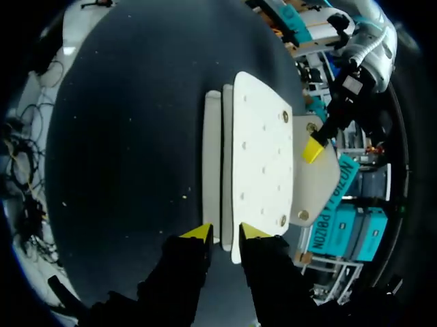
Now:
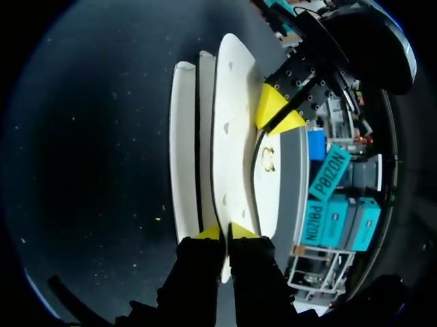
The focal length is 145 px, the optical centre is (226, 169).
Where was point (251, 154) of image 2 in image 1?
hidden
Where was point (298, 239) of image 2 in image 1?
[305, 247]
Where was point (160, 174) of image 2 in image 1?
[189, 163]
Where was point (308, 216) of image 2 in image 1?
[316, 224]
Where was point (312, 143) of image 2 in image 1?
hidden
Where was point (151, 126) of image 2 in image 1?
[185, 130]
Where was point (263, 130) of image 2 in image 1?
moved
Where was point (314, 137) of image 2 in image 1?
hidden
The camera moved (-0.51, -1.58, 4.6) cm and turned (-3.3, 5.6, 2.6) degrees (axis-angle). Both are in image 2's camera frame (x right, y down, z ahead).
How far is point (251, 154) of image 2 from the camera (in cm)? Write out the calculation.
Same point in image 1: hidden, so can't triangulate
Depth ≈ 12.7 cm
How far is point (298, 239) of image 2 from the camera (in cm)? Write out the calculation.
Same point in image 1: (305, 247)
Lens distortion: too large to triangulate
Depth ≈ 87.5 cm
